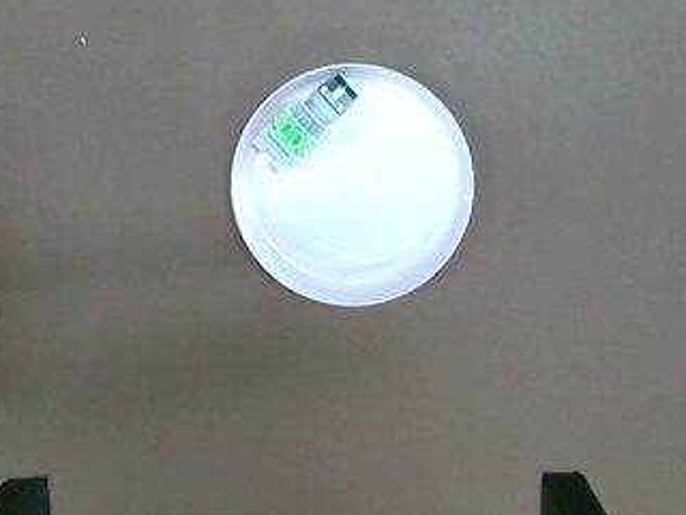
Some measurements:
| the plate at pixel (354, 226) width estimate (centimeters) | 18.4 |
